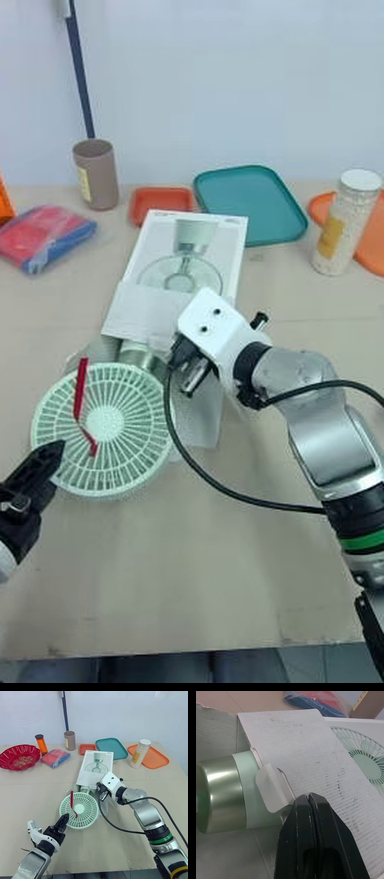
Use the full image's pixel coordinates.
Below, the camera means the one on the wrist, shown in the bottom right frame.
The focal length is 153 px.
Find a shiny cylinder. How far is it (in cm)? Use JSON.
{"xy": [217, 794], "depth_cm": 8.7}
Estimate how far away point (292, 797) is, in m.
0.096
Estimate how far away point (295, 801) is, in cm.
8.4
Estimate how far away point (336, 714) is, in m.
0.345
